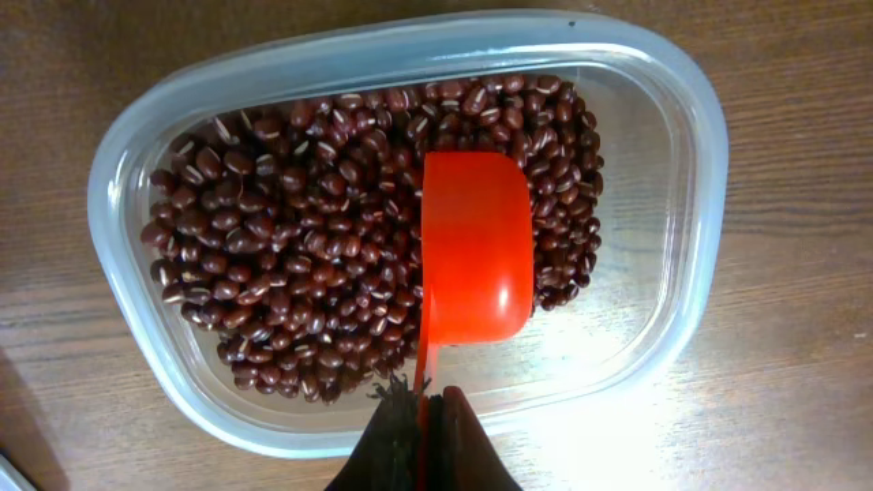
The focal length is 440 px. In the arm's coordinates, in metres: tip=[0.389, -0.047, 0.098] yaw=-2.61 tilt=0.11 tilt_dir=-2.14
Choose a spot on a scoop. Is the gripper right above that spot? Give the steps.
Scoop: at (478, 233)
Spot straight below the gripper: (417, 300)
Gap right in the image ≈ 0.013 m
Gap up in the image ≈ 0.030 m
Image right, in the arm's axes = (cos(yaw), sin(yaw)) = (cos(-2.61), sin(-2.61)) = (-0.862, -0.507)
Image up, in the arm's axes = (-sin(yaw), cos(yaw)) = (0.507, -0.862)
Move = gap right × image right + gap up × image up = 0.013 × (-0.862, -0.507) + 0.030 × (0.507, -0.862) = (0.004, -0.032) m
Goal = tip + move = (0.389, -0.047) + (0.004, -0.032) = (0.393, -0.079) m
Length of the move = √(0.004² + (-0.032)²) = 0.032 m
Lined up (within 0.02 m)? 0.032 ≥ 0.02, so no
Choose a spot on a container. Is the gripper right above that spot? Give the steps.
Container: at (592, 348)
Spot straight below the gripper: (417, 300)
Gap right in the image ≈ 0.093 m
Gap up in the image ≈ -0.065 m
Image right, in the arm's axes = (cos(yaw), sin(yaw)) = (cos(-2.61), sin(-2.61)) = (-0.862, -0.507)
Image up, in the arm's axes = (-sin(yaw), cos(yaw)) = (0.507, -0.862)
Move = gap right × image right + gap up × image up = 0.093 × (-0.862, -0.507) + (-0.065) × (0.507, -0.862) = (-0.113, 0.009) m
Goal = tip + move = (0.389, -0.047) + (-0.113, 0.009) = (0.276, -0.038) m
Length of the move = √((-0.113)² + 0.009²) = 0.113 m
Lined up (within 0.02 m)? 0.113 ≥ 0.02, so no
